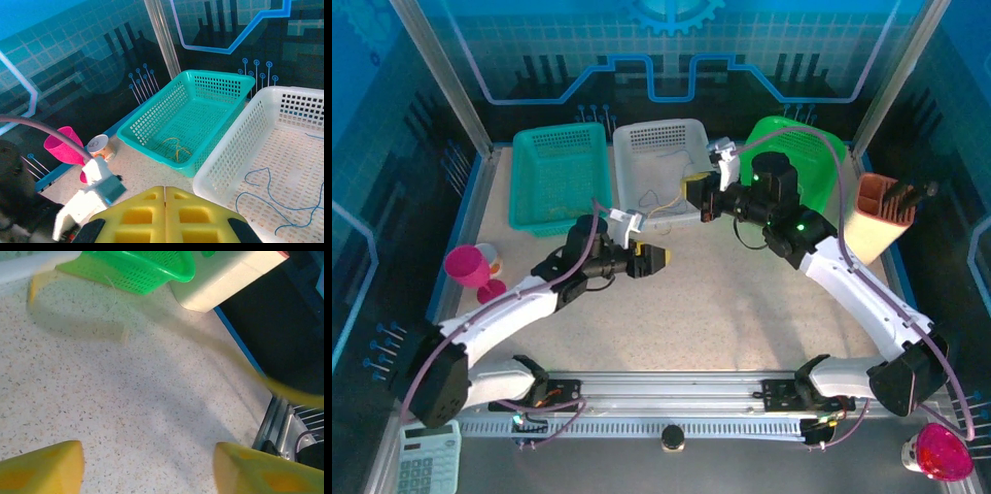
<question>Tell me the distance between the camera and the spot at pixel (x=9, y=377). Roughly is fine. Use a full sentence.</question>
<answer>Along the camera's viewing axis, the spot at pixel (x=9, y=377) is 25 cm out.</answer>
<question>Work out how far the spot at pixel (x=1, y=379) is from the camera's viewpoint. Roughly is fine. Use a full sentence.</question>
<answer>The distance between the lens and the spot at pixel (x=1, y=379) is 24 cm.</answer>
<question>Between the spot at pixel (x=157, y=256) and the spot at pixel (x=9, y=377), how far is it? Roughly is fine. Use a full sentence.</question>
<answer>The spot at pixel (x=157, y=256) lies at a distance from the spot at pixel (x=9, y=377) of about 36 cm.</answer>
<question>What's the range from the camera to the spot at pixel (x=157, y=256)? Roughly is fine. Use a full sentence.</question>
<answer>The spot at pixel (x=157, y=256) is at a depth of 48 cm.</answer>
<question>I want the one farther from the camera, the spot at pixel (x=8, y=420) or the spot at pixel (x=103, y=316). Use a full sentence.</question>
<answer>Between the spot at pixel (x=8, y=420) and the spot at pixel (x=103, y=316), the more distant from the lens is the spot at pixel (x=103, y=316).</answer>
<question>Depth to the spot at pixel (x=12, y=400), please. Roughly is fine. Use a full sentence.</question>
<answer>The spot at pixel (x=12, y=400) is at a depth of 24 cm.</answer>
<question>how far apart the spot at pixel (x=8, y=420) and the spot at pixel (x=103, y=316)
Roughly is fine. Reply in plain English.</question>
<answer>Straight-line distance, the spot at pixel (x=8, y=420) to the spot at pixel (x=103, y=316): 20 cm.</answer>
